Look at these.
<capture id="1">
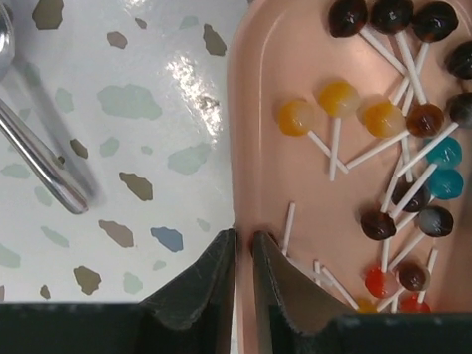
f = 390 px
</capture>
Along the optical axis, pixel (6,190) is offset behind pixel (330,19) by 5.3 cm.
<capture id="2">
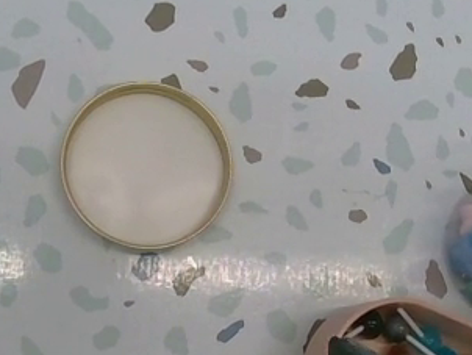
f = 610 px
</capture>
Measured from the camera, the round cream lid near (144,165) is 31.3 cm away.
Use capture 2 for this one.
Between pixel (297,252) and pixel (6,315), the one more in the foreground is pixel (6,315).
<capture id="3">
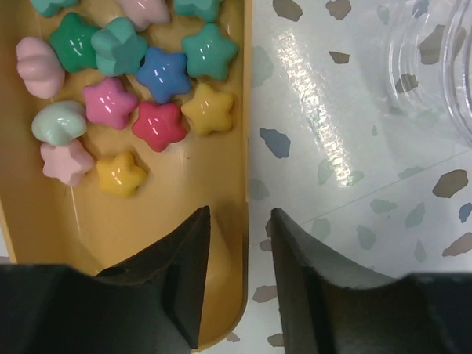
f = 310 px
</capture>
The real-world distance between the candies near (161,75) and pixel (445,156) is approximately 14.6 cm.
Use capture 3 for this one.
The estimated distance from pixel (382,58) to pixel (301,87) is 3.9 cm.
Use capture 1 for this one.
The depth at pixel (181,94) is 17.0 cm.
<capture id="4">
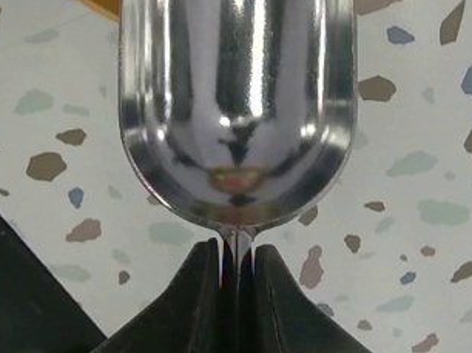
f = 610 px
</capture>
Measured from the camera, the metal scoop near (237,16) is 13.2 cm away.
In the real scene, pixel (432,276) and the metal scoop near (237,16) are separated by 23.1 cm, point to point.
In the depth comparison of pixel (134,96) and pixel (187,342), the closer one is pixel (187,342).
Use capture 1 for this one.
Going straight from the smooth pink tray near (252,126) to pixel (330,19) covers 5.0 cm.
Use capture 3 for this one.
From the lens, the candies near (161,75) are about 13.1 cm away.
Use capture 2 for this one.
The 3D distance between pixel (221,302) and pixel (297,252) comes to 4.9 cm.
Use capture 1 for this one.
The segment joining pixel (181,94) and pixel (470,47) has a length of 11.2 cm.
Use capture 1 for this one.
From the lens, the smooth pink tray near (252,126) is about 16.6 cm away.
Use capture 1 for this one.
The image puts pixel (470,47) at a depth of 14.0 cm.
